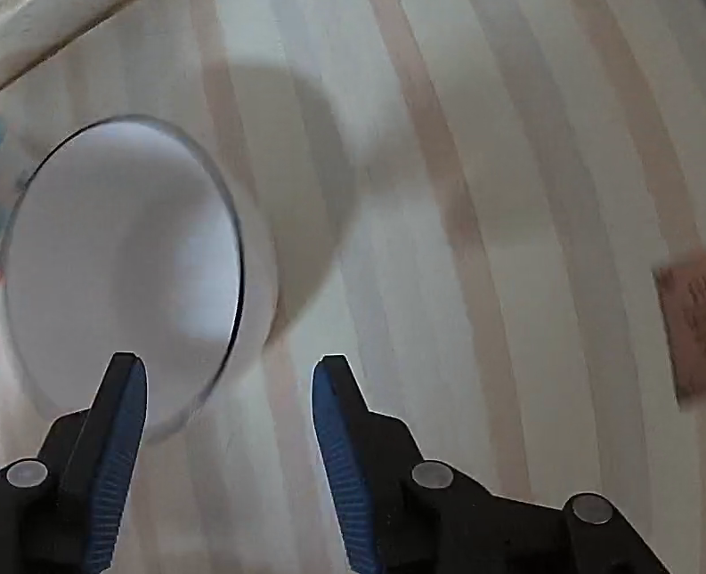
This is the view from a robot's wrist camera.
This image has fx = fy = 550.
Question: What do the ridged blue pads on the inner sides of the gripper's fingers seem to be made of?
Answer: They seem to be made of rubber or a soft plastic.

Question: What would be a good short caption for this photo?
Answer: A robot gripper reaches down toward a striped surface with a pale, round, dark-rimmed dish on it.

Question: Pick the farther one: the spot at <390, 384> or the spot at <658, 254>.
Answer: The spot at <390, 384>.

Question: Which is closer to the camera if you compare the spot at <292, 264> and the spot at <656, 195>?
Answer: The spot at <656, 195>.

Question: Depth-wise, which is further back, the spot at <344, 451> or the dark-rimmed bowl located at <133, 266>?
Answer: The dark-rimmed bowl located at <133, 266>.

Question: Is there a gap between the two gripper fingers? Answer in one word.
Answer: Yes

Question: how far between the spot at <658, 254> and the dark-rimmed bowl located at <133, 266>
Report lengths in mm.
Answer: 192 mm.

